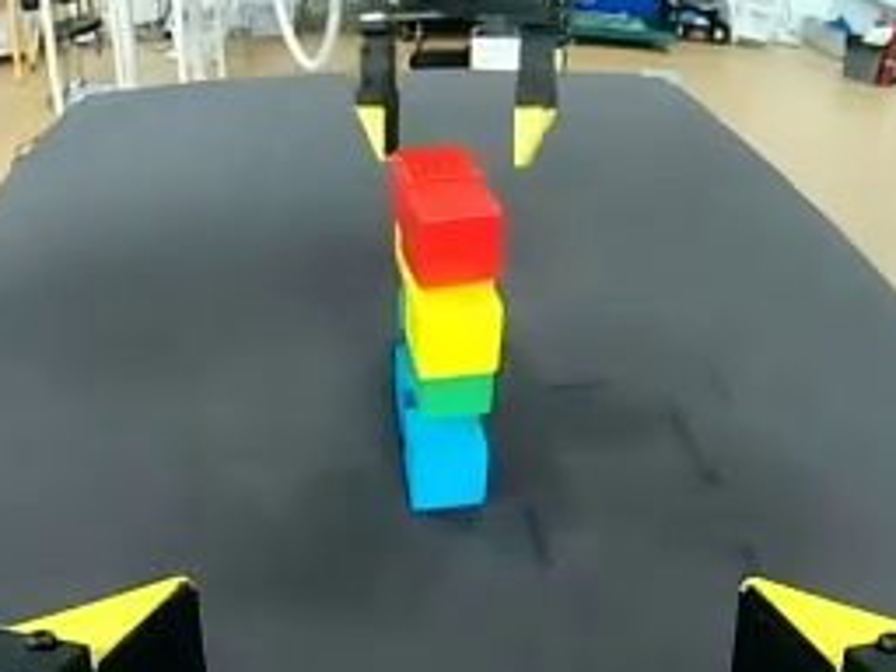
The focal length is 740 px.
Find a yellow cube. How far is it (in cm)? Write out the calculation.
Pixel: (453, 323)
Edge pixels: (405, 311), (502, 301)
Size in pixels = sqrt((502 - 405)^2 + (311 - 301)^2) = 98 px
Real size ≈ 3.6 cm
Depth = focal length * real size / size in pixels = 740 * 3.6 / 98 = 27.2 cm
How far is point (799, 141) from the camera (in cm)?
290.5
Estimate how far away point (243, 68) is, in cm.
327.3
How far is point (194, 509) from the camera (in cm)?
28.6
